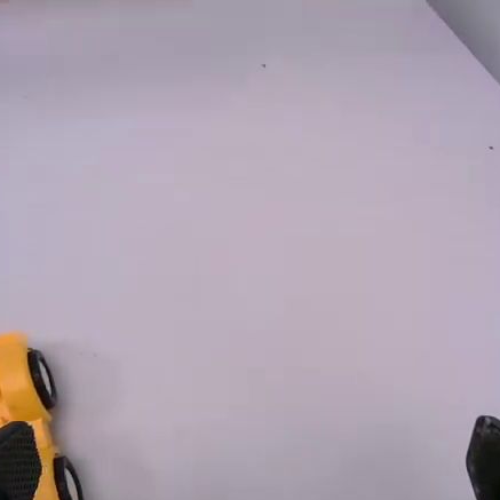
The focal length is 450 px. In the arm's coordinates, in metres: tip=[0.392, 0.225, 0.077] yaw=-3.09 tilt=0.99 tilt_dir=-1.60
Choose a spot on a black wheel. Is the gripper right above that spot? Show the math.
Black wheel: pixel (65, 474)
Where the gripper would land: (221, 494)
Gap right in the picture ~ -0.061 m
Gap up in the picture ~ 0.004 m
Picture right, in the arm's axes = (cos(yaw), sin(yaw)) = (cos(-3.09), sin(-3.09)) = (-0.999, -0.052)
Picture up, in the arm's axes = (-sin(yaw), cos(yaw)) = (0.052, -0.999)
Move = gap right * picture right + gap up * picture up = -0.061 * (-0.999, -0.052) + 0.004 * (0.052, -0.999) = (0.061, -0.001) m
New position = tip + move = (0.392, 0.225) + (0.061, -0.001) = (0.453, 0.224) m
Length of the move = sqrt(0.061**2 + (-0.001)**2) = 0.061 m
Lined up (within 0.02 m)? 0.061 >= 0.02, so no
